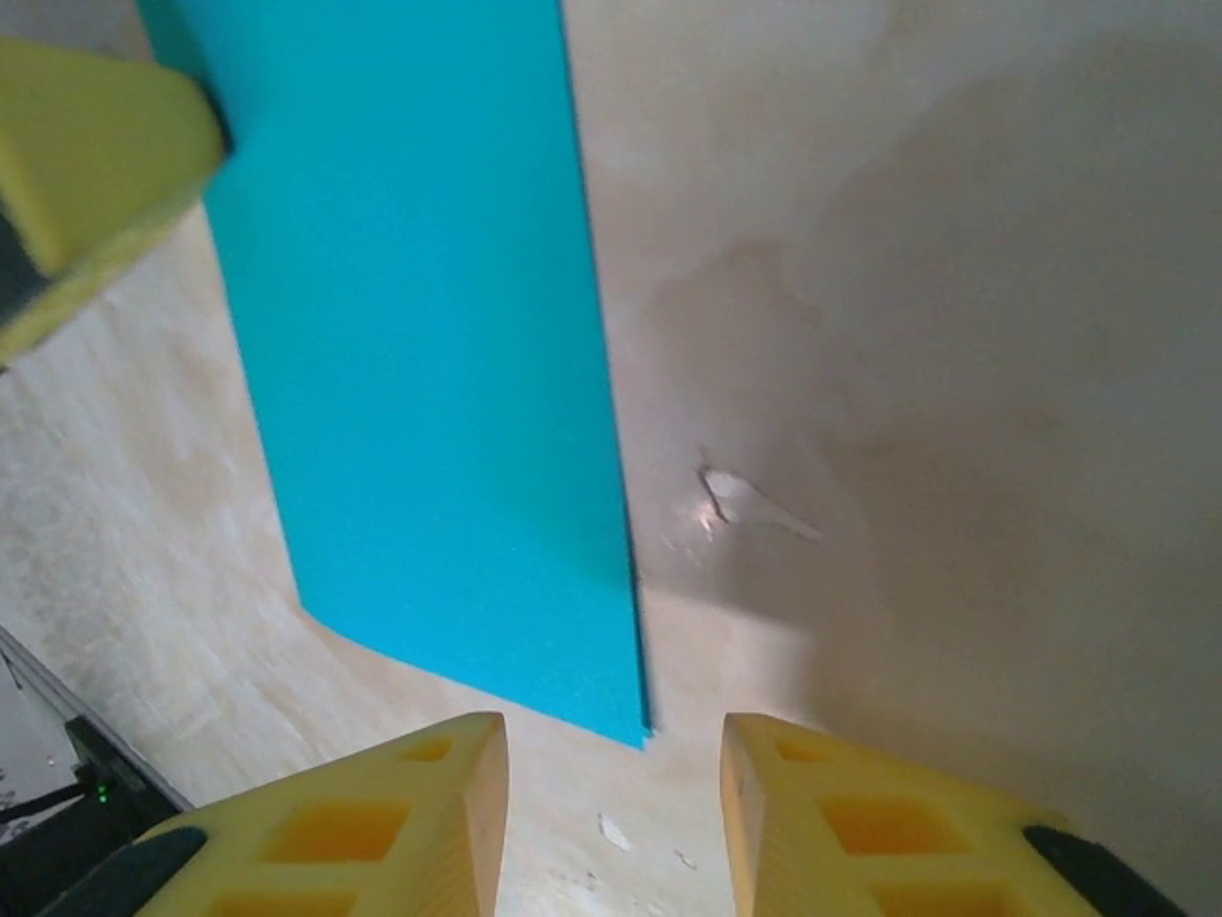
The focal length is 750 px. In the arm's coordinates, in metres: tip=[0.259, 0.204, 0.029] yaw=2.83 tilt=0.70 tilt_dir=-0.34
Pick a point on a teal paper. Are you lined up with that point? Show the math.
Teal paper: pixel (396, 205)
Where the gripper would land, going straight down: (701, 672)
Error right in the picture ≈ -0.056 m
Error up in the picture ≈ 0.060 m
Picture right, in the arm's axes = (cos(yaw), sin(yaw)) = (cos(2.83), sin(2.83)) = (-0.952, 0.307)
Picture up, in the arm's axes = (-sin(yaw), cos(yaw)) = (-0.307, -0.952)
Move = error right × picture right + error up × picture up = -0.056 × (-0.952, 0.307) + 0.060 × (-0.307, -0.952) = (0.035, -0.074) m
Goal = tip + move = (0.259, 0.204) + (0.035, -0.074) = (0.294, 0.130) m
Distance to move = √(0.035² + (-0.074)²) = 0.082 m
Lined up (within 0.02 m)? 0.082 ≥ 0.02, so no
